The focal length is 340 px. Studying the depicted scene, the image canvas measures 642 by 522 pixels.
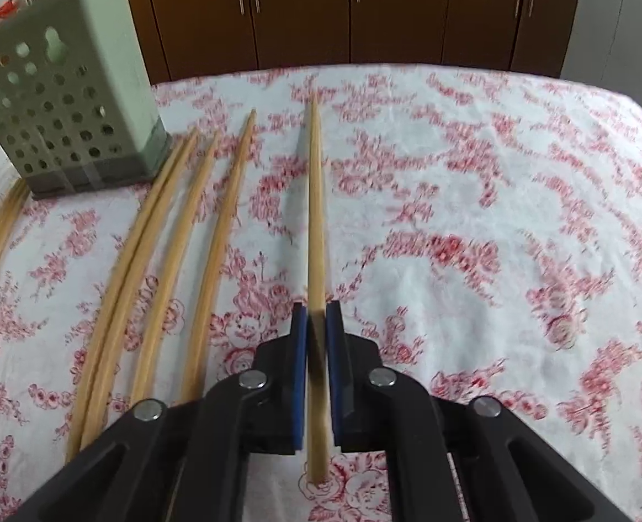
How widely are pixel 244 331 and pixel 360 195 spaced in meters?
0.098

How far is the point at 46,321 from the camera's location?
0.139 metres

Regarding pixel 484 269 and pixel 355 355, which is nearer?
pixel 355 355

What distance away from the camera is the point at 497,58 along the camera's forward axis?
1.197m

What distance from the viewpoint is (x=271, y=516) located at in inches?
3.77

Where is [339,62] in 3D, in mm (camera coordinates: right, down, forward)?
(79, -800, 1208)

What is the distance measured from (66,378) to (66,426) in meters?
0.025

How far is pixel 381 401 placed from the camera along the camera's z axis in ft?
0.242

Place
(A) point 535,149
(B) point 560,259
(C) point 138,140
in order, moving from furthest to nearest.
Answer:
(A) point 535,149 > (C) point 138,140 > (B) point 560,259

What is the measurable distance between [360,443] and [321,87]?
27.7 cm

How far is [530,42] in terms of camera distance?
1110 millimetres

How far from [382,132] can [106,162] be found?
192 millimetres

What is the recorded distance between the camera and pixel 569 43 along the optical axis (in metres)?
1.085

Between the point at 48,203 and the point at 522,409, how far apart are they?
0.319 metres

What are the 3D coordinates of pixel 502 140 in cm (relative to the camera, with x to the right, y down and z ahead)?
(14.0, -8.9, 22.1)

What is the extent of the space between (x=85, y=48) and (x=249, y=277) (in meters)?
0.150

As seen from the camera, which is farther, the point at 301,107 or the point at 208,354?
the point at 301,107

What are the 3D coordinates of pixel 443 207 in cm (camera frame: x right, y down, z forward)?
(6.9, -2.9, 18.1)

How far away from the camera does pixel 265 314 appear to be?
0.476 feet

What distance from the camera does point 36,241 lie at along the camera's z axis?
0.172m

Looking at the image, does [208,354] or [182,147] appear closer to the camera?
[208,354]

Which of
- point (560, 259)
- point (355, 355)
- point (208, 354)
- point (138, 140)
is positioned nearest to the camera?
point (355, 355)

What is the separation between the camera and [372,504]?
0.321 ft
